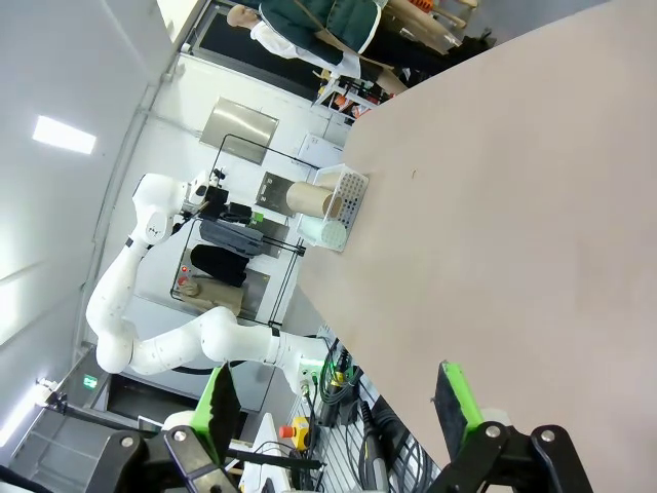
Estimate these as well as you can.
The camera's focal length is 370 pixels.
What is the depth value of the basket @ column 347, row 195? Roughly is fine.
3 feet
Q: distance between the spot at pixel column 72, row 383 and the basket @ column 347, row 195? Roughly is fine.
15 feet
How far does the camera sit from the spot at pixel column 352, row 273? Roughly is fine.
3 feet
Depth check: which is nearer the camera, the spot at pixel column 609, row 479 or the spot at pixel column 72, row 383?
the spot at pixel column 609, row 479
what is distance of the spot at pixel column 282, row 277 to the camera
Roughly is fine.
15 feet
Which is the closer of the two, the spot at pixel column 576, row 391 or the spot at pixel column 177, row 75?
the spot at pixel column 576, row 391
